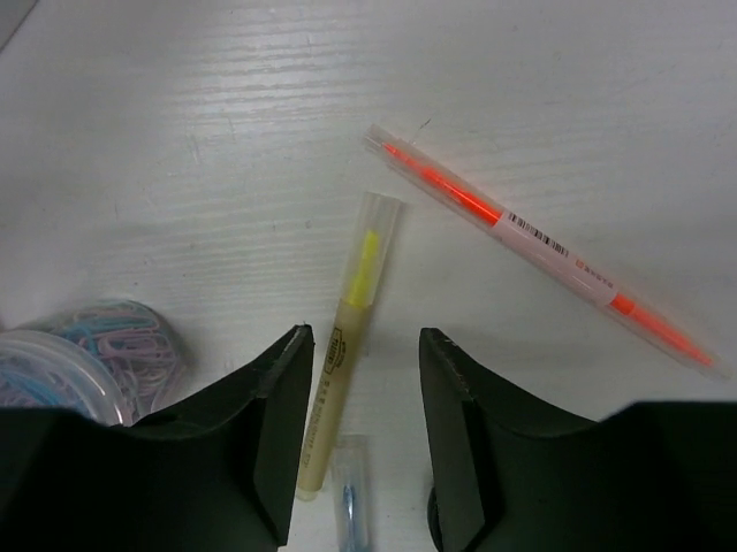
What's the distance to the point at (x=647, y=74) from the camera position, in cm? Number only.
14.6

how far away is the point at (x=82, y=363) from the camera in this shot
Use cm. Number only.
12.5

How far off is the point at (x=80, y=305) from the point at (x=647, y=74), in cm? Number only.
21.6

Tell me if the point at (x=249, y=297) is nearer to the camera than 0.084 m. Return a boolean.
False

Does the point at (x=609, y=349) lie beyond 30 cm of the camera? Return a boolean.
False

